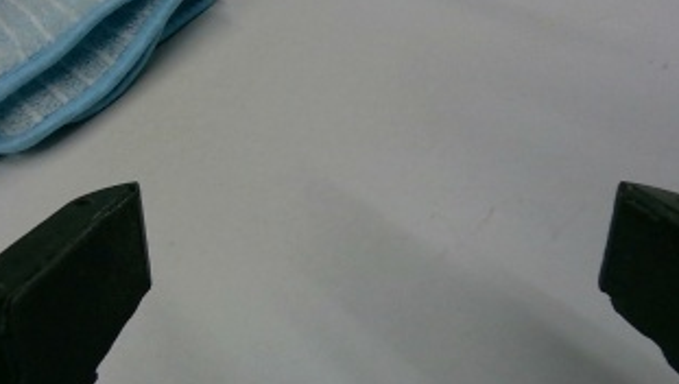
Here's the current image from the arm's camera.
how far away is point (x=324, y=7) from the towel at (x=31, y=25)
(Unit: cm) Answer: 15.0 cm
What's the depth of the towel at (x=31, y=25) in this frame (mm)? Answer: 233 mm
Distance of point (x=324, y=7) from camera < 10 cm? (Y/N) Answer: N
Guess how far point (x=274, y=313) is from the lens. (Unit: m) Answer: 0.144 m
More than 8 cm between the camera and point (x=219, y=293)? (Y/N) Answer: Y
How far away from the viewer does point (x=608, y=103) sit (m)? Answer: 0.156 m
